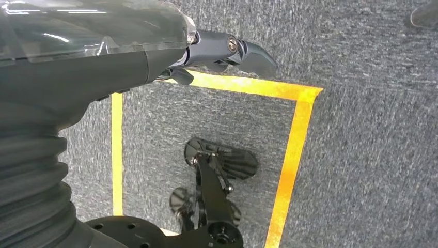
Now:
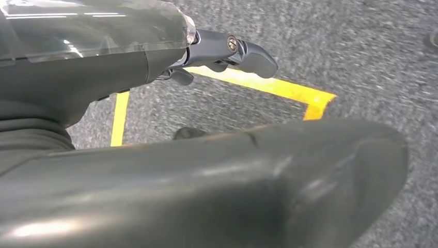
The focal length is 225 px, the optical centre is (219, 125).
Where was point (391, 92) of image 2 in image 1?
[378, 79]
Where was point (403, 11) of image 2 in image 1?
out of view
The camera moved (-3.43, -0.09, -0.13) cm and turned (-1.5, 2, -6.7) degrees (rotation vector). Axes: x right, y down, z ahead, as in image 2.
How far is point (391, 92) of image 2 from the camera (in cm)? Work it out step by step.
Match in image 1: (378, 79)
Lens distortion: small
Without the rotation = (378, 79) rotated by (1.5, -2, 6.7) degrees = (372, 92)
Disparity in x = 372 − 391 = -19 px
Pixels from centre = 372 − 219 = 153 px
Depth = (focal length × move right − pixels from centre × move ahead) / disparity = (225 × (-3.43) − 153 × (-0.13)) / (-19) = (-771.75 − (-19.89)) / (-19) = -751.86 / (-19) = 39.6 cm
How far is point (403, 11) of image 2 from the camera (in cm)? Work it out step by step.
Match in image 1: out of view, so can't triangulate
Depth by eye ≈ 36.9 cm
